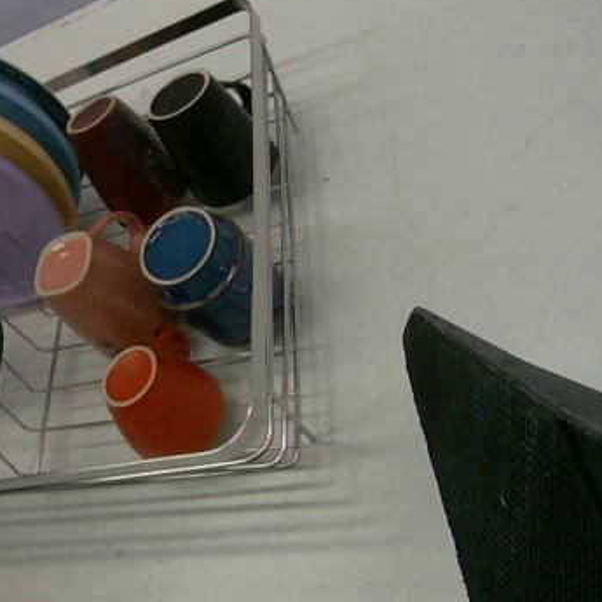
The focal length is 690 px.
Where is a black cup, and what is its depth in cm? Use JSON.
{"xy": [203, 128], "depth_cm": 44.5}
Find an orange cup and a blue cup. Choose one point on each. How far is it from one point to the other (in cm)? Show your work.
Orange cup: pixel (164, 402), depth ~ 38.0 cm
Blue cup: pixel (196, 255), depth ~ 37.8 cm
Gap across the image ~ 8.3 cm
Depth gap = 38.0 - 37.8 = 0.2 cm
Distance = sqrt(gap across the image**2 + depth gap**2) = sqrt(8.3**2 + 0.2**2) = 8.3 cm
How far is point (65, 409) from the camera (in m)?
0.51
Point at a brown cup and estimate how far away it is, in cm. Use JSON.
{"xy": [123, 154], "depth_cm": 48.0}
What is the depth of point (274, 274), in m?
0.46
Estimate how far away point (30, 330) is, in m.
0.57
